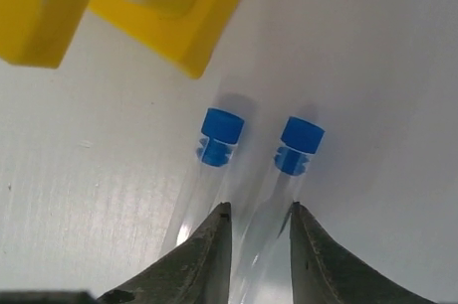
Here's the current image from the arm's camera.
Q1. Which direction, left or right, in the image should the blue-capped vial at (222,127) be carried to place it onto the blue cap at (301,137)?
A1. Right.

Q2. A point further along the ray from the blue-capped vial at (222,127) past the blue cap at (301,137) lies on which side of the blue cap at (301,137), right or left?
A2. Right.

